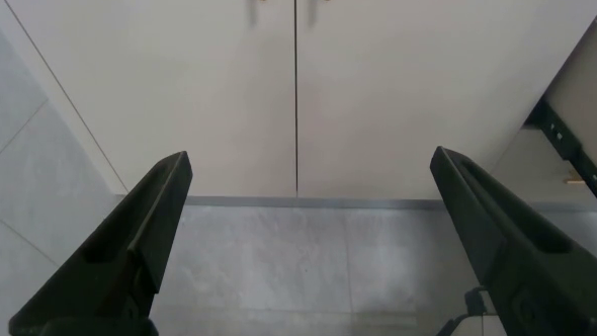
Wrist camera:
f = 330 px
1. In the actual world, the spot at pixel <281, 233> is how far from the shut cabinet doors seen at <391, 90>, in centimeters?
42.3cm
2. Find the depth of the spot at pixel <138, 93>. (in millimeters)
544mm
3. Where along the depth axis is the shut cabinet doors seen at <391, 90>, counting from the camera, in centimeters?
54.3cm
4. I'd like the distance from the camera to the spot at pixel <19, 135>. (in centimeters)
49.5cm
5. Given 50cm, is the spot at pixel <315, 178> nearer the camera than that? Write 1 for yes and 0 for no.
0
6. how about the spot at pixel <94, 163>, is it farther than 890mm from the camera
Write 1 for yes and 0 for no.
0
